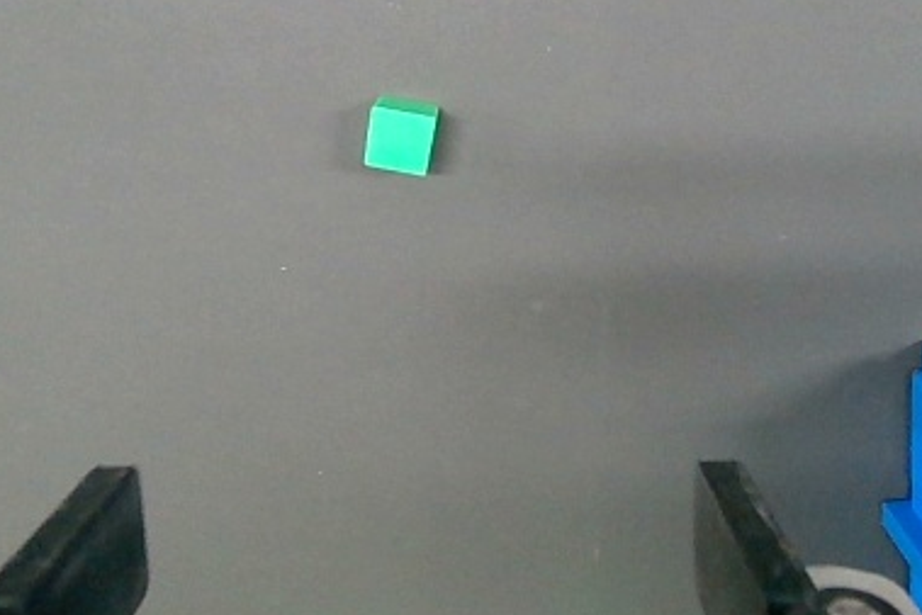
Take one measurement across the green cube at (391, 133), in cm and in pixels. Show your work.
True size ≈ 3.8 cm
Edge pixels: (367, 129), (432, 141)
Size in pixels = √((432 - 367)² + (141 - 129)²) = 66 px
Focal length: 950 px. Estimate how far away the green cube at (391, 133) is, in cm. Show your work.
Depth = focal length · true size / size in pixels = 950 · 3.8 / 66 = 54.7 cm
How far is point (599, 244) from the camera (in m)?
0.58
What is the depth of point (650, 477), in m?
0.62
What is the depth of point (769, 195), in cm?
57.8
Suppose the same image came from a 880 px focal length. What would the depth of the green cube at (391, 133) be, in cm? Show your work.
Depth = focal length · true size / size in pixels = 880 · 3.8 / 66 = 50.7 cm
